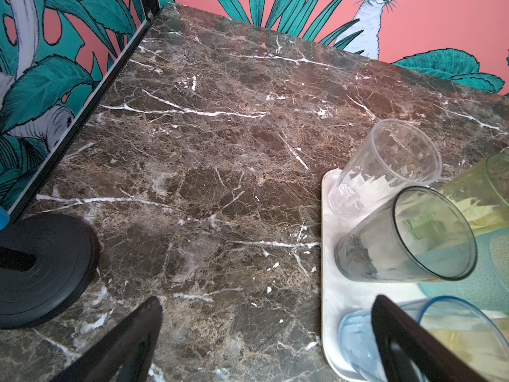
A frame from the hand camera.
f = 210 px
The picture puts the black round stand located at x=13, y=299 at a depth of 8.6 in.
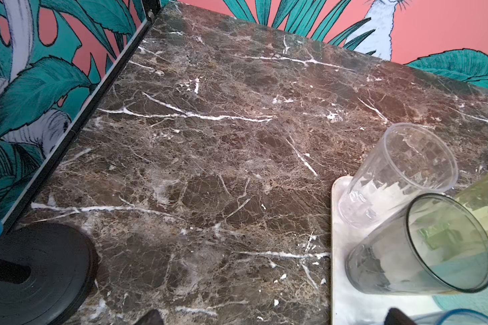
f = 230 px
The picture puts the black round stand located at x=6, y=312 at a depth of 8.6 in.
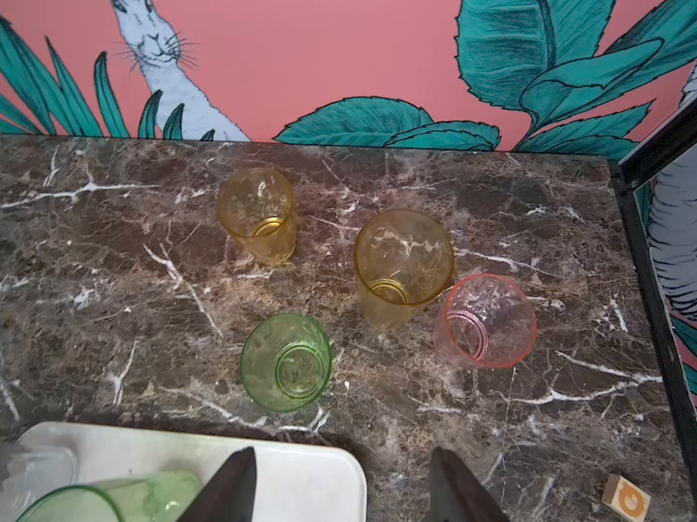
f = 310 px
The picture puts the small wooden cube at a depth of 12.1 in.
